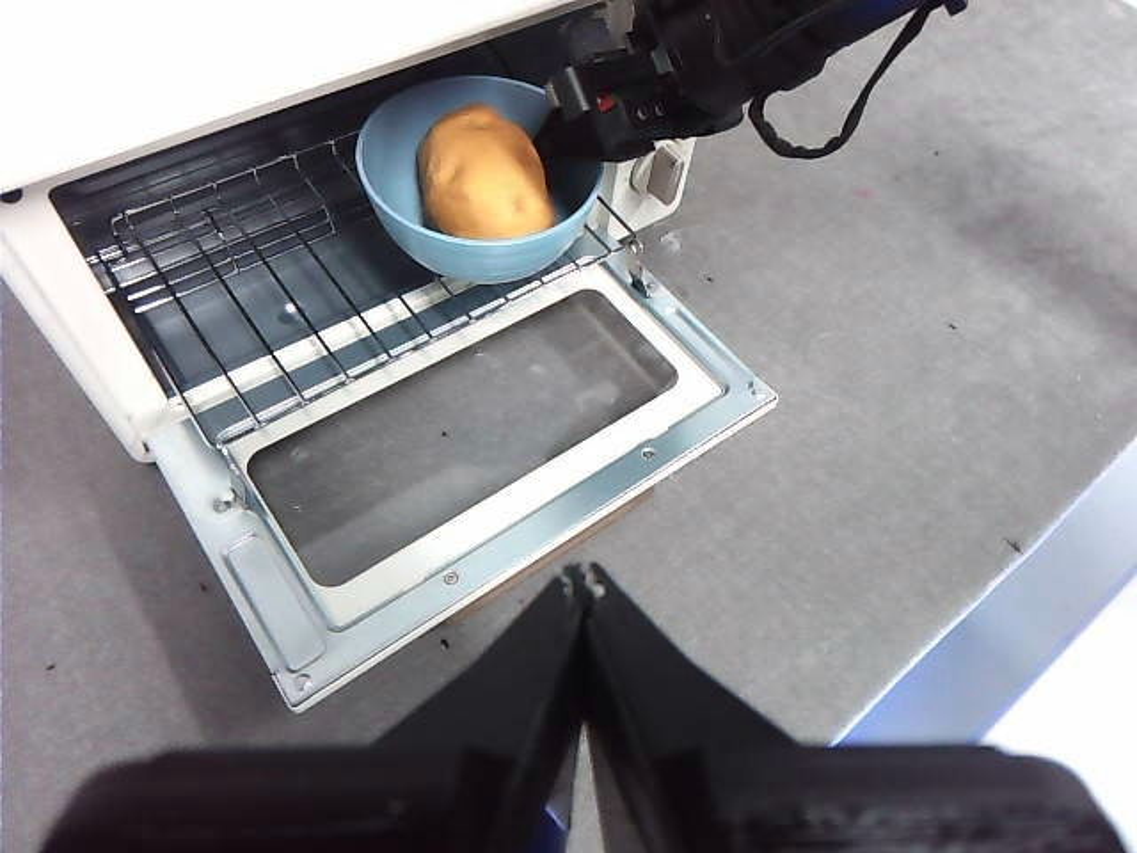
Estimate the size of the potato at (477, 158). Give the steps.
Physical size ≈ 7.1 cm
Edge pixels: (465, 105), (495, 238)
Apparent size = √((495 − 465)² + (238 − 105)²) = 136 px
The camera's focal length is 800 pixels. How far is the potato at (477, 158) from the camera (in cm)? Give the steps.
Depth = focal length × physical size ÷ apparent size = 800 × 7.1 ÷ 136 = 41.8 cm
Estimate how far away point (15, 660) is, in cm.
37.9
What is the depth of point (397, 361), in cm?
45.2
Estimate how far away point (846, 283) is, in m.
0.555
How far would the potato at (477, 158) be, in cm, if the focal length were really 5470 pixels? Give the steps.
Depth = focal length × physical size ÷ apparent size = 5470 × 7.1 ÷ 136 = 285.6 cm
